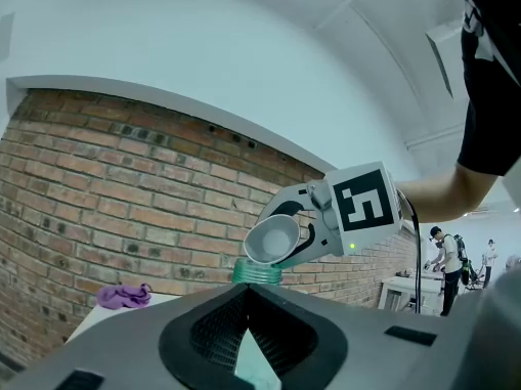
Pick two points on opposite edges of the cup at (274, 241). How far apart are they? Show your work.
Real span ≈ 6.3 cm
Edges: (257, 223), (288, 255)
Apparent span = sqrt((288 - 257)^2 + (255 - 223)^2) = 45 px
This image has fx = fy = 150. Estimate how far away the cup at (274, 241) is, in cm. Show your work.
Depth = focal length * real span / apparent span = 150 * 6.3 / 45 = 21.0 cm
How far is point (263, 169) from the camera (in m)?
0.700
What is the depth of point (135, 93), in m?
0.406
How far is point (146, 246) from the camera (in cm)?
47.6
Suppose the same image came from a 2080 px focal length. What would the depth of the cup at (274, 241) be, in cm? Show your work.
Depth = focal length * real span / apparent span = 2080 * 6.3 / 45 = 291.2 cm
